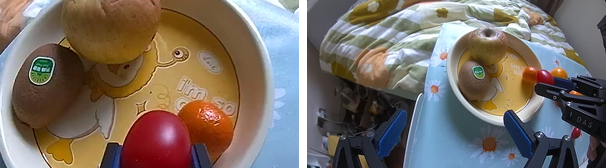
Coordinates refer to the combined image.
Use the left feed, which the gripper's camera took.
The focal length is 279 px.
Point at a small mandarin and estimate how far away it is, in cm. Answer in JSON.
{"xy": [206, 124], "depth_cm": 15.5}
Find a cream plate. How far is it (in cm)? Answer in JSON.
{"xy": [261, 63], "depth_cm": 17.4}
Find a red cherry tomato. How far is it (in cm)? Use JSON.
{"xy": [156, 149], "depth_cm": 10.4}
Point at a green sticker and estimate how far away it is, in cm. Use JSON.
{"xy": [42, 69], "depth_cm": 18.4}
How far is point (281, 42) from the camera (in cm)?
21.9
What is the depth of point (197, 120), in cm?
15.7
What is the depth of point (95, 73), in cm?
22.0
